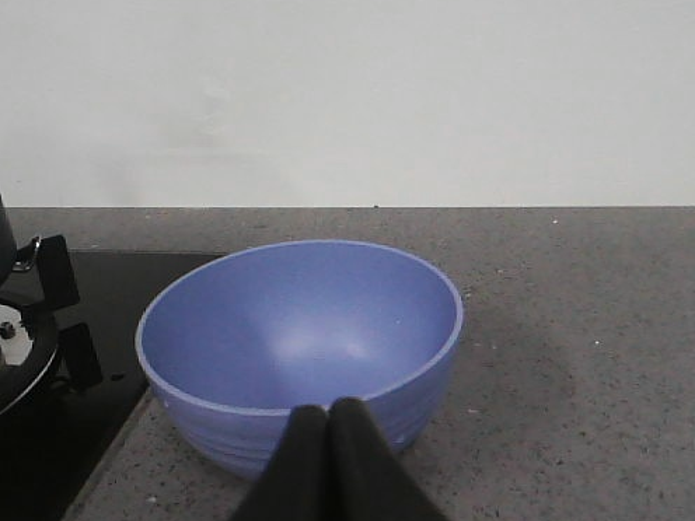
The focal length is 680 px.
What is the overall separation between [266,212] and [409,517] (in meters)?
0.546

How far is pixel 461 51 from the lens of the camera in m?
0.541

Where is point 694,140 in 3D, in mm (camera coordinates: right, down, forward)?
(272, -94, 551)

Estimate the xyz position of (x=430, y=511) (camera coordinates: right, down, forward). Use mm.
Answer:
(10, 29, 79)

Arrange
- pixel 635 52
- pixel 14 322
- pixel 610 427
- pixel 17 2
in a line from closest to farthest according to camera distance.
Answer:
1. pixel 610 427
2. pixel 14 322
3. pixel 635 52
4. pixel 17 2

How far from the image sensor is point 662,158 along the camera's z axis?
562 mm

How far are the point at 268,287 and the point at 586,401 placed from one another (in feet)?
0.583

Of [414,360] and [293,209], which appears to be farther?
[293,209]

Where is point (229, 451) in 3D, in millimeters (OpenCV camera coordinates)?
(-48, 77, 274)

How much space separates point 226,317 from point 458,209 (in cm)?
28.2

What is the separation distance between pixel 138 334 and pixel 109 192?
0.377m

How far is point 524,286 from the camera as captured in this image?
467mm

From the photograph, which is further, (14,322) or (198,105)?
(198,105)

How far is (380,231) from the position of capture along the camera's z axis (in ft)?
1.835

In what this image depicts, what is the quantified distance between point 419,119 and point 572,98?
4.71 inches

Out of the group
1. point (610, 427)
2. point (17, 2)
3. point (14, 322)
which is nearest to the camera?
point (610, 427)

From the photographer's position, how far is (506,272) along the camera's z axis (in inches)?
19.13

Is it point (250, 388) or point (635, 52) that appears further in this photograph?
point (635, 52)

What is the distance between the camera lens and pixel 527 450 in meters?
0.328

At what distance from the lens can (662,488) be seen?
0.304 m

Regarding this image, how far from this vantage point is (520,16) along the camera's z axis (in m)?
0.524

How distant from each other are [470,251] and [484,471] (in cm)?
22.6

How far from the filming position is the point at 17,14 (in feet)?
1.882
